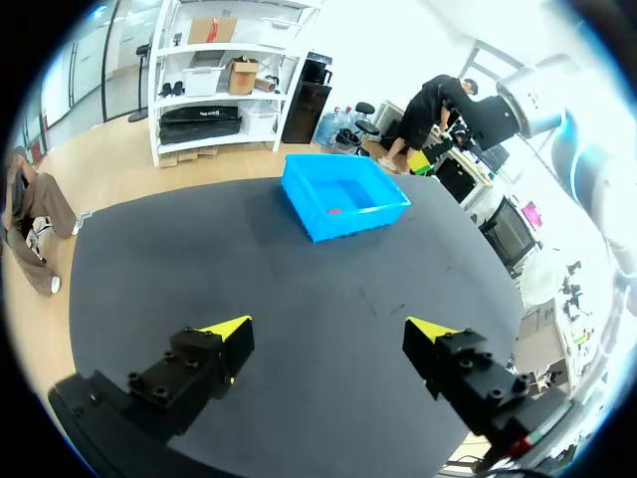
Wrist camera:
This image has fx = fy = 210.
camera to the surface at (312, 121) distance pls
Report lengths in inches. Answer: It's roughly 71.6 in from the lens.
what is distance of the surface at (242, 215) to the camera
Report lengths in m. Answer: Close to 0.337 m.
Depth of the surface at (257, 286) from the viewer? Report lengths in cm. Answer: The camera is 27.5 cm from the surface at (257, 286).
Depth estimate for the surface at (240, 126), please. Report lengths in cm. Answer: Depth: 152.3 cm.
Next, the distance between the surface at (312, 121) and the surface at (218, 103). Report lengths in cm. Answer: Looks like 93.2 cm.
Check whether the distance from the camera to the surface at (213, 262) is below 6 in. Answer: no
